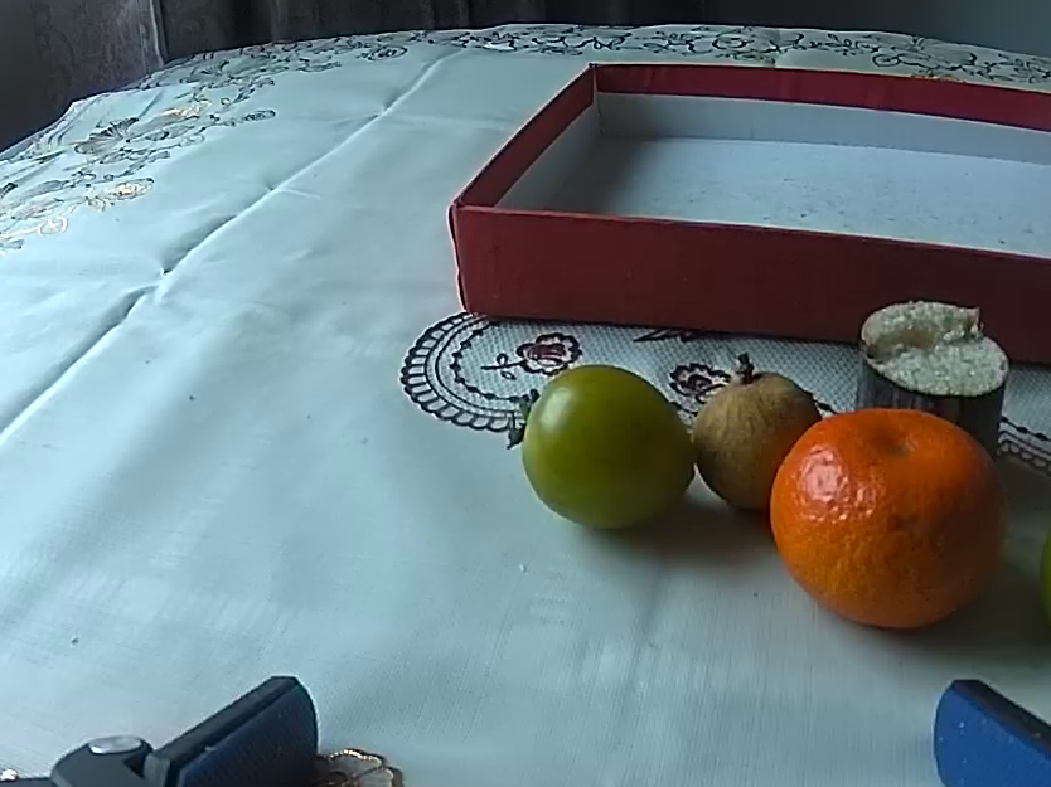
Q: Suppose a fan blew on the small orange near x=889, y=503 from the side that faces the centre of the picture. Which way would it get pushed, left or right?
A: right
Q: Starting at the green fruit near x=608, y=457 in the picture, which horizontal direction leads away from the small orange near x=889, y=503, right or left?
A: left
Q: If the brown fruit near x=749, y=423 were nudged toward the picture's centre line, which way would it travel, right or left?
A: left
